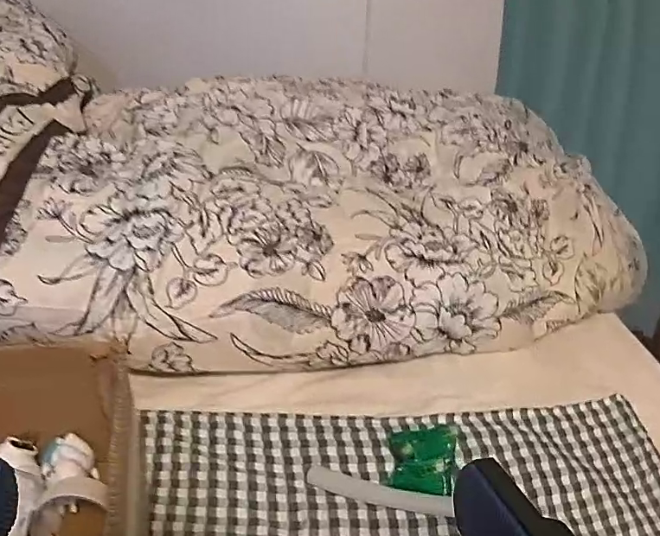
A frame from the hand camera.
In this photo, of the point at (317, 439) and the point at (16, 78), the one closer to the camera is the point at (317, 439).
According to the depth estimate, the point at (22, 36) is 778 mm from the camera.
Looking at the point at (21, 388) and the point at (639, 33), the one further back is the point at (639, 33).
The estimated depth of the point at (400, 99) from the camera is 881 mm.
